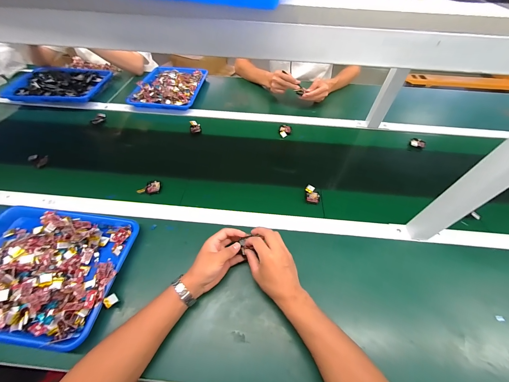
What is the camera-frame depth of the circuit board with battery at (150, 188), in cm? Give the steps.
Opposite edges: (136, 190), (161, 186)
Actual span across the line of sight ≈ 6.8 cm
Span in pixels = √((161 - 136)² + (190 - 186)²) = 25 px
Focal length ≈ 220 px
Depth = focal length × actual span / span in pixels = 220 × 6.8 / 25 = 59.8 cm
